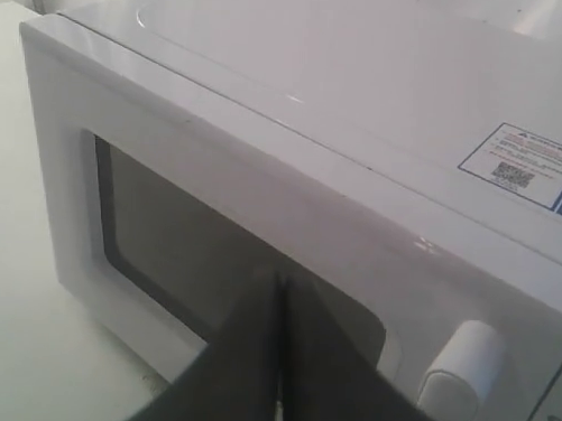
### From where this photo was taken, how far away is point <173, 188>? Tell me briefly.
Measured from the camera, point <173, 188> is 13.5 in away.

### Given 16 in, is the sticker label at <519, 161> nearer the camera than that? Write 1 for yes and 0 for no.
1

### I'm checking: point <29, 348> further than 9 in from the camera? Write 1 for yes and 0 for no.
1

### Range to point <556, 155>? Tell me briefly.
Looking through the camera, point <556, 155> is about 10.9 in away.

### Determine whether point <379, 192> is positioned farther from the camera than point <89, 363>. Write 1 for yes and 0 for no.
0

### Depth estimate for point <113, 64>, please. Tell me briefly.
Along the camera's viewing axis, point <113, 64> is 12.2 in out.

